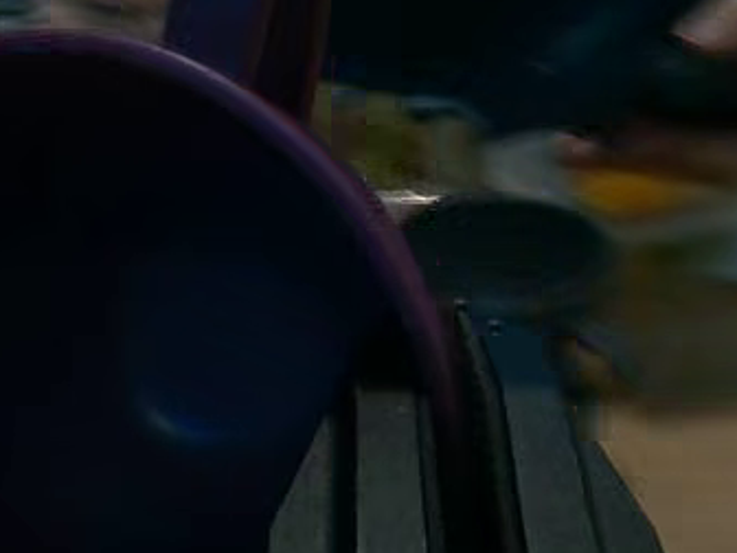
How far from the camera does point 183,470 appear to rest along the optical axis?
142mm

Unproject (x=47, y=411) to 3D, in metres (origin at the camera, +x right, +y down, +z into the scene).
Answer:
(-0.050, 0.021, 0.137)

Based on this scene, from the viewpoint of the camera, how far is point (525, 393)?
0.084 metres

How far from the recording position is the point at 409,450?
0.079 m

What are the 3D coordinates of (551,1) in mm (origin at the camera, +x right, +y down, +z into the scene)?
(127, -192, 612)

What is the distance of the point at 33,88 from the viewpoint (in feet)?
0.343

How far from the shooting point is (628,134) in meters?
0.400

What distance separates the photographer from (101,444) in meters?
0.140

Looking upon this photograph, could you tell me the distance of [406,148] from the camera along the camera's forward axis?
1.651 ft

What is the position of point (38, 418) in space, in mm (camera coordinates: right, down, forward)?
(-51, 22, 136)

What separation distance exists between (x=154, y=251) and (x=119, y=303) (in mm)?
11

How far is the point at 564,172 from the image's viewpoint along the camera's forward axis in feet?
1.443

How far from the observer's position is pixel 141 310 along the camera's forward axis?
0.461 feet

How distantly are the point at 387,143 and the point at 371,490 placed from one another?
1.446 ft

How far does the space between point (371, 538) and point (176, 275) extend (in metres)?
0.077

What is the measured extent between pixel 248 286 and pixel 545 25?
53.3 centimetres
